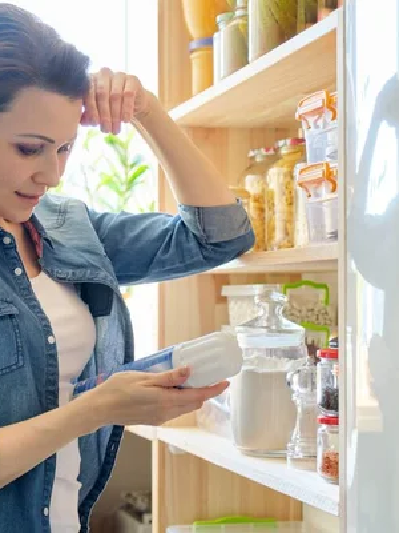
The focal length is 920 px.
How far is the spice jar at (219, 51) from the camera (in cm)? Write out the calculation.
Edge pixels: (224, 12), (217, 83)
Actual size ≈ 11.7 cm
Size in pixels = √((224 − 217)² + (83 − 12)²) = 71 px
Distance from the camera = focal length × actual size / size in pixels = 920 × 11.7 / 71 = 151.6 cm
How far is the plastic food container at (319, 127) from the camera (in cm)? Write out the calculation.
Edge pixels: (315, 91), (317, 162)
Actual size ≈ 9.7 cm
Size in pixels = √((317 − 315)² + (162 − 91)²) = 71 px
Distance from the camera = focal length × actual size / size in pixels = 920 × 9.7 / 71 = 125.7 cm
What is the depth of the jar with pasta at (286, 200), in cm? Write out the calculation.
Edge pixels: (288, 138), (275, 249)
Actual size ≈ 16.9 cm
Size in pixels = √((288 − 275)² + (249 − 138)²) = 112 px
Distance from the camera = focal length × actual size / size in pixels = 920 × 16.9 / 112 = 138.8 cm
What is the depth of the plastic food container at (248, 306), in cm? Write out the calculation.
Edge pixels: (220, 291), (280, 291)
Actual size ≈ 10.3 cm
Size in pixels = 280 − 220 = 60 px
Distance from the camera = focal length × actual size / size in pixels = 920 × 10.3 / 60 = 157.9 cm
